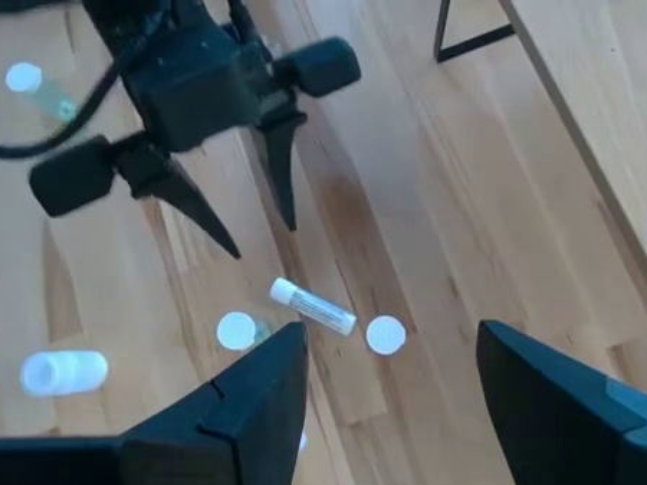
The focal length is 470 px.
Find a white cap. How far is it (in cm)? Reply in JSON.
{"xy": [386, 336], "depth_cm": 38.3}
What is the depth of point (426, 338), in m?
0.382
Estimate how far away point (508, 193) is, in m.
0.399
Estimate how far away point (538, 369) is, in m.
0.079
